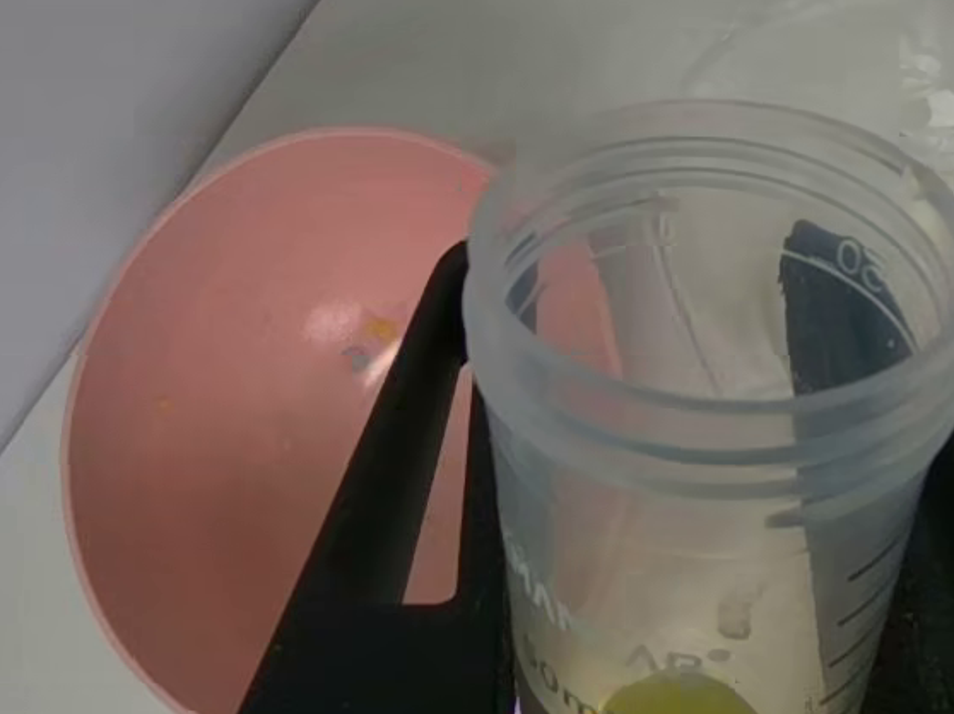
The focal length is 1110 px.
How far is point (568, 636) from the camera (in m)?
0.089
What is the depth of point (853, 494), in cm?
8.0
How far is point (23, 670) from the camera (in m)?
0.371
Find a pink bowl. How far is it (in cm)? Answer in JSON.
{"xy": [248, 328], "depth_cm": 31.7}
